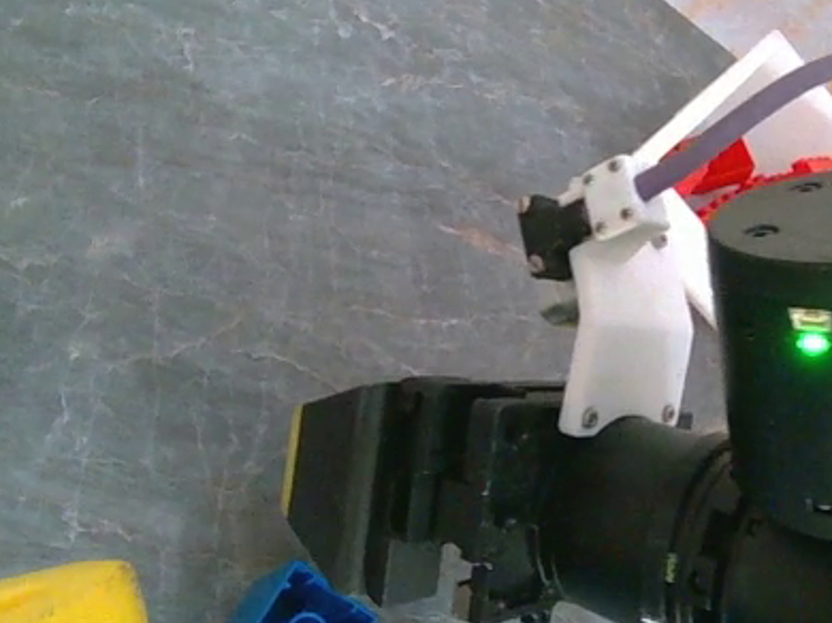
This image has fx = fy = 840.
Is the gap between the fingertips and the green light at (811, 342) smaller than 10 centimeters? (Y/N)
Y
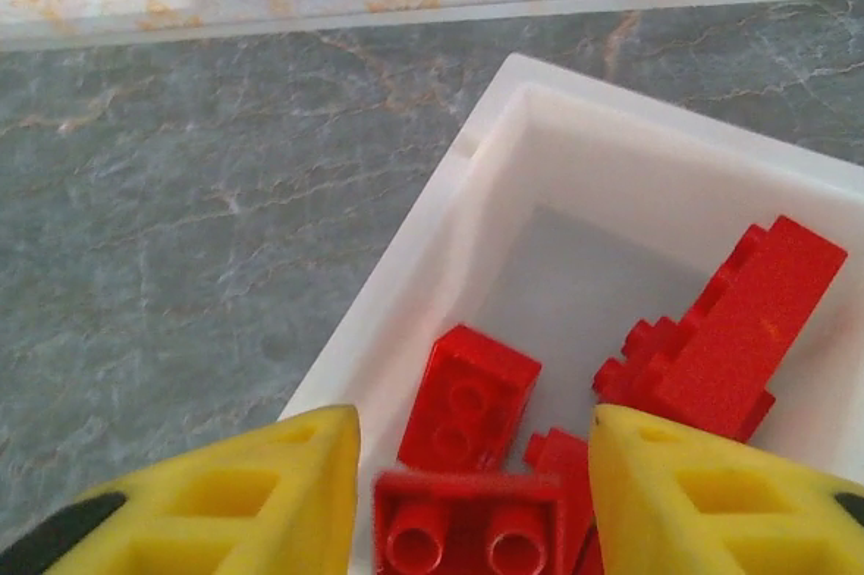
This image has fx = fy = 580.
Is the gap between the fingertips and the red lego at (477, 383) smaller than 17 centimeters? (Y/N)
Y
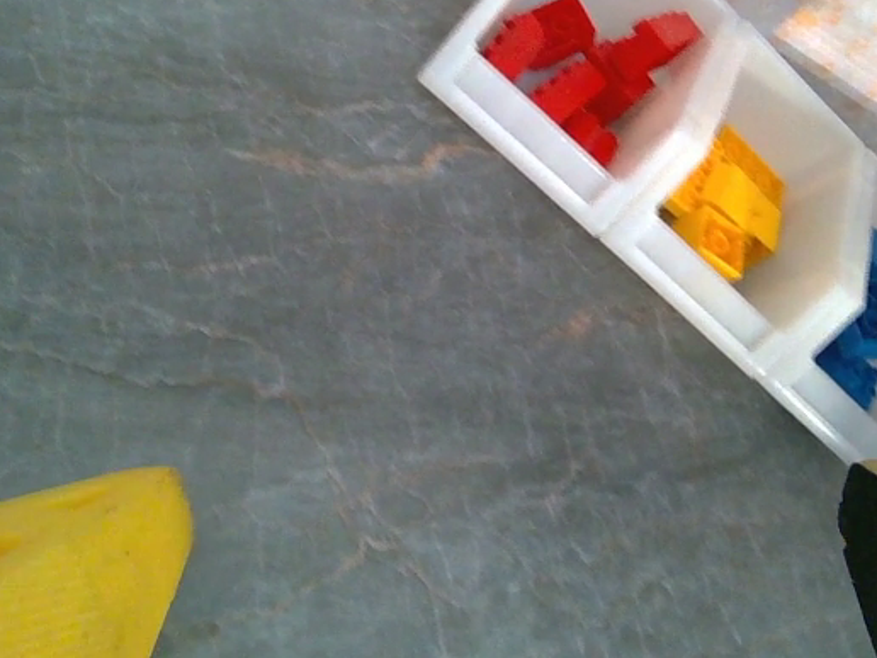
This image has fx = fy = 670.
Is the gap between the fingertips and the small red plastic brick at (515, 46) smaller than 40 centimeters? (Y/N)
Y
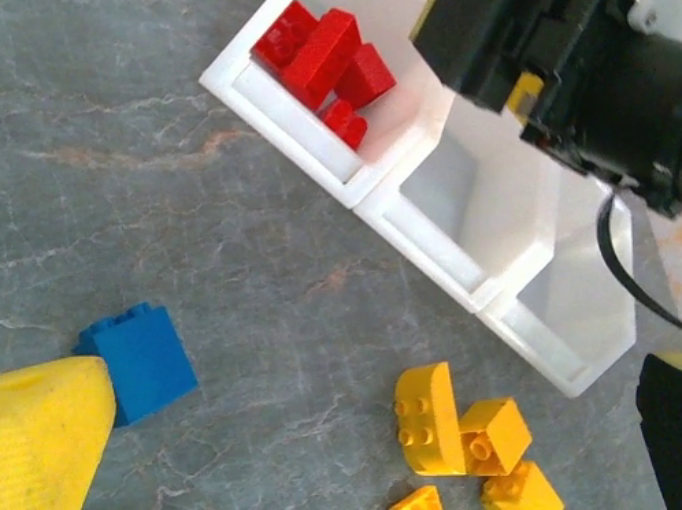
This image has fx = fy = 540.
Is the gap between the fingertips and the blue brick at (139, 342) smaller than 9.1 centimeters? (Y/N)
N
